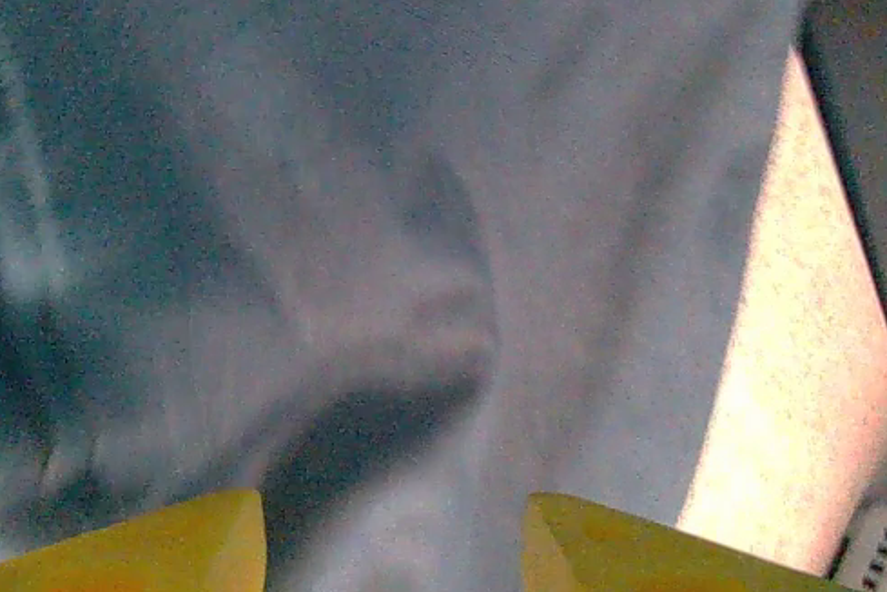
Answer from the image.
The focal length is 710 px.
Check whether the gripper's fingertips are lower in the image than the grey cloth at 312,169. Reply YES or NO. YES
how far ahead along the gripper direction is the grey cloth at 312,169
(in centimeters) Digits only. 5.7
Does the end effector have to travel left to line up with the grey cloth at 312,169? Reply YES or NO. YES
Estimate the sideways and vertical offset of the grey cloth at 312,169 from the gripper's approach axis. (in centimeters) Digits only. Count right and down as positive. [-1.5, -3.0]
